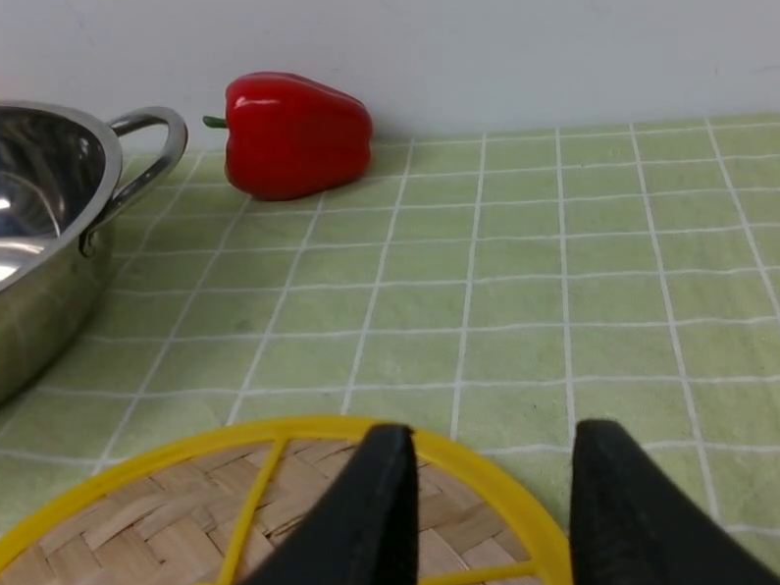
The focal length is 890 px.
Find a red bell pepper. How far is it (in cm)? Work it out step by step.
Location: (300, 126)
Opposite edges: (226, 151), (364, 107)
Apparent span = sqrt((364 - 226)^2 + (151 - 107)^2) = 145 px
Actual span: about 8.5 cm
Distance = focal length * actual span / apparent span = 890 * 8.5 / 145 = 52.2 cm
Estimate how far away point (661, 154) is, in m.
0.499
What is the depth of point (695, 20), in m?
0.517
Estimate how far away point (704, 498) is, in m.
0.283
